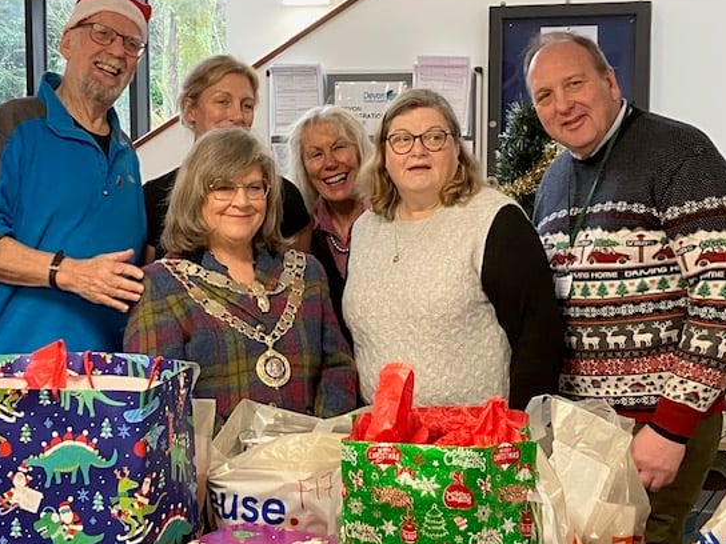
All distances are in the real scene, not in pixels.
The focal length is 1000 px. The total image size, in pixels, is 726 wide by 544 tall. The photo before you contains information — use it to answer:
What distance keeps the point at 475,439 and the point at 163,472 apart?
36 cm

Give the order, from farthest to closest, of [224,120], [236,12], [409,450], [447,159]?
[236,12]
[224,120]
[447,159]
[409,450]

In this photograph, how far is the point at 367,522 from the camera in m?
1.08

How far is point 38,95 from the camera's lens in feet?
6.43

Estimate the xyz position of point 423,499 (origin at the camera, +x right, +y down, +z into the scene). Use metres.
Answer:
(0.06, 0.24, 1.05)

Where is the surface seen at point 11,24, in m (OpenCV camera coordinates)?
(-1.85, -1.30, 5.22)

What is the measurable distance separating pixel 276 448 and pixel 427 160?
0.61 m

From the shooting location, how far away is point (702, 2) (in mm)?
3480

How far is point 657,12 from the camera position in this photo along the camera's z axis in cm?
352

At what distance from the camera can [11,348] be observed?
6.12ft

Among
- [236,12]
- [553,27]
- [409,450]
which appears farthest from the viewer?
[236,12]

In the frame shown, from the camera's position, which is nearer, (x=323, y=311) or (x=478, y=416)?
(x=478, y=416)

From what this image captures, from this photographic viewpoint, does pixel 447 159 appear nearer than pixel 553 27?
Yes

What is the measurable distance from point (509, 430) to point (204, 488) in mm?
436

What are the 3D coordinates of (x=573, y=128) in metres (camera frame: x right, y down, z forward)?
(0.37, -0.25, 1.76)

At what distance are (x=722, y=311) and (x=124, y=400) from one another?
96 centimetres

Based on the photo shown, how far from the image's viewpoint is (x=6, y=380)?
47.8 inches

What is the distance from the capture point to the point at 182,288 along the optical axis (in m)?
1.61

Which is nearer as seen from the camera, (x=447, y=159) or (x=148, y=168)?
(x=447, y=159)

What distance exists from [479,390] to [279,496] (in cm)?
52

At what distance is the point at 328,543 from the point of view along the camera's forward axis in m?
1.19

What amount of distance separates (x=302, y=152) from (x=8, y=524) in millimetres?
1356

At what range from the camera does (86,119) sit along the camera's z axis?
1.99 m
